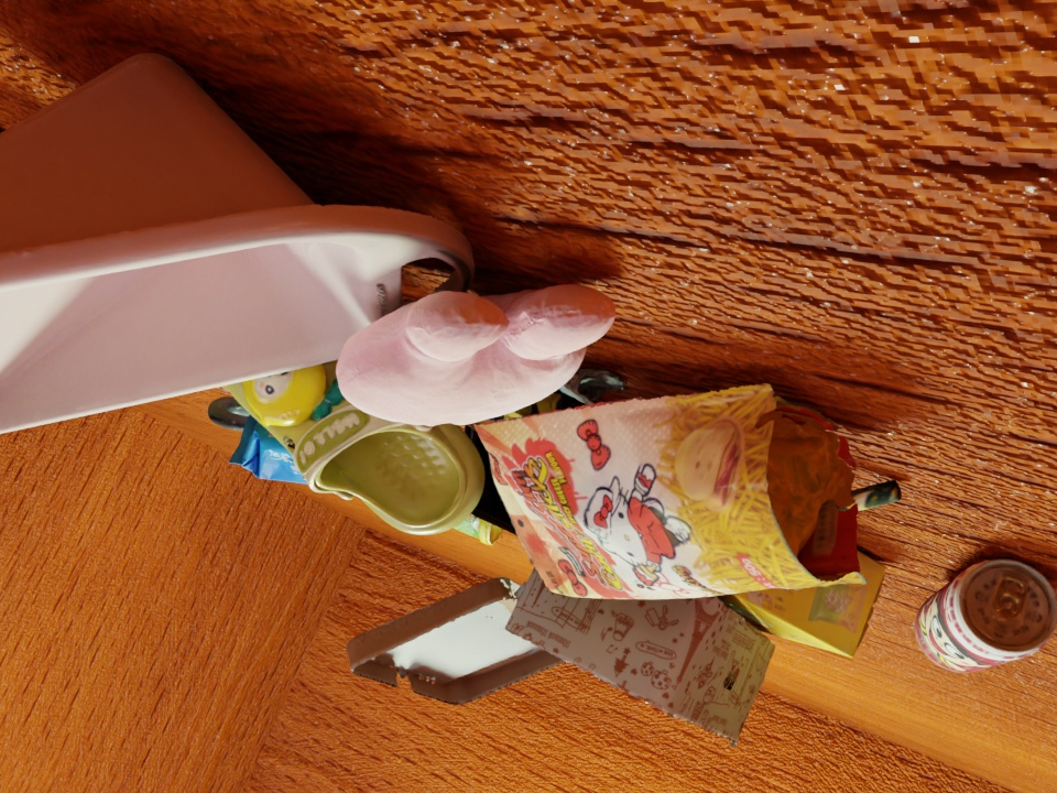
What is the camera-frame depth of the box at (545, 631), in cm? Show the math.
Opposite edges: (347, 641), (755, 695)
Real span parallel to the image plane: about 29.4 cm
Span in the image = sqrt((755 - 347)^2 + (695 - 641)^2) = 412 px
Focal length: about 1010 px
Depth = focal length * real span / span in the image = 1010 * 29.4 / 412 = 72.1 cm
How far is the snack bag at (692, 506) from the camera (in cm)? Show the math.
Opposite edges: (503, 506), (851, 469)
Real span parallel to the image plane: about 18.0 cm
Span in the image = sqrt((851 - 503)^2 + (506 - 469)^2) = 350 px
Depth = focal length * real span / span in the image = 1010 * 18.0 / 350 = 51.9 cm
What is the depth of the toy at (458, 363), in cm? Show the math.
Opposite edges: (342, 349), (602, 337)
Real span parallel to the image plane: about 12.0 cm
Span in the image = sqrt((602 - 342)^2 + (349 - 337)^2) = 260 px
Depth = focal length * real span / span in the image = 1010 * 12.0 / 260 = 46.6 cm
